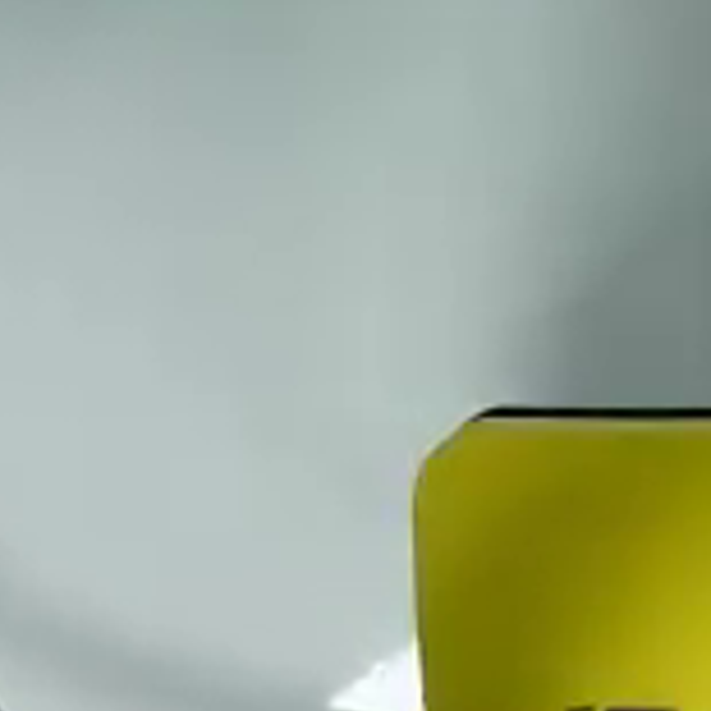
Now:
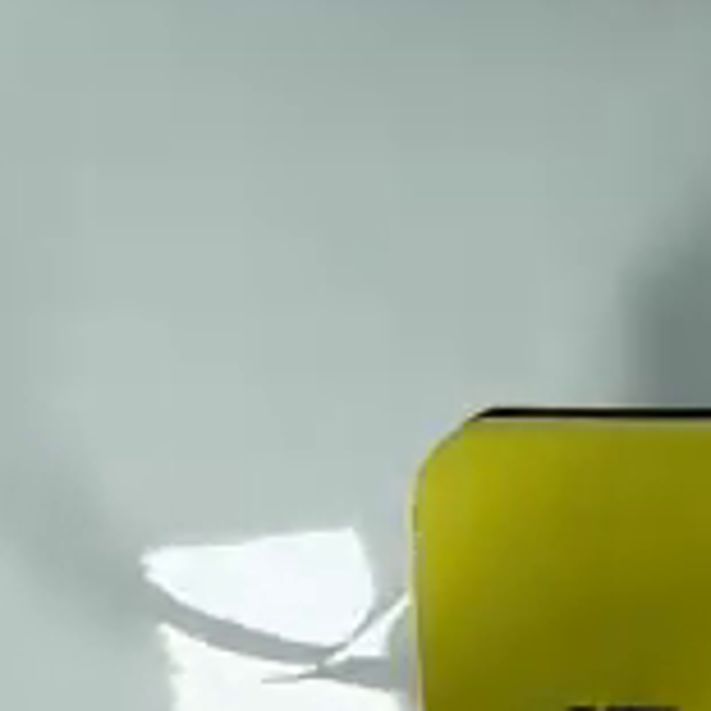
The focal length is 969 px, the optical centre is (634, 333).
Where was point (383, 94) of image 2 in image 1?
out of view
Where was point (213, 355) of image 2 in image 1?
out of view
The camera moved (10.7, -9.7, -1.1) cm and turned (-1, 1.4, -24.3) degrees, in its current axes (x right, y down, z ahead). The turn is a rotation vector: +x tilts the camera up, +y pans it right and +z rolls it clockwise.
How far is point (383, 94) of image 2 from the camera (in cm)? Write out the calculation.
In image 1: out of view, so can't triangulate
Depth ≈ 17.6 cm
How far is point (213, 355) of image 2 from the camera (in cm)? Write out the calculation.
In image 1: out of view, so can't triangulate
Depth ≈ 17.7 cm
